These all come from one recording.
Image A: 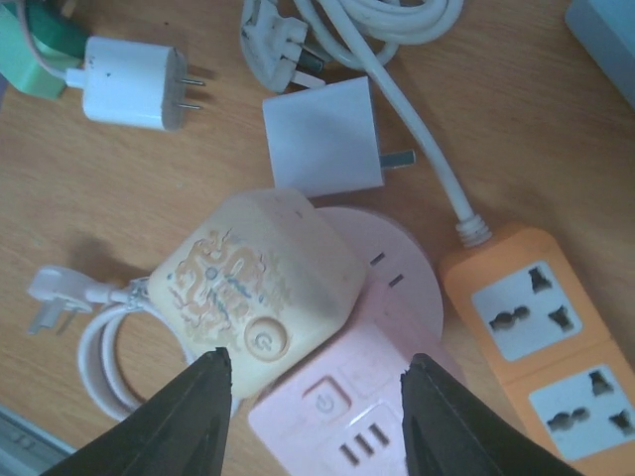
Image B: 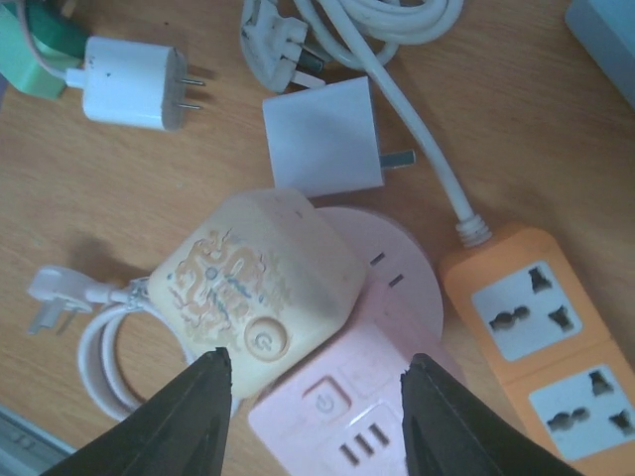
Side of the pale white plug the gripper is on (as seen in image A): right
